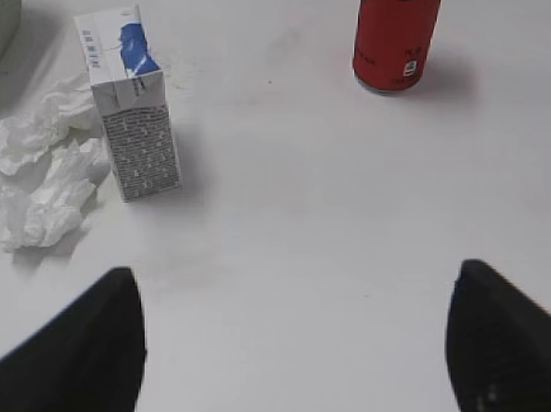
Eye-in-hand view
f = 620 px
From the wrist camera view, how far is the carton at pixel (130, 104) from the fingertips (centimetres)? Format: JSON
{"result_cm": 25.0}

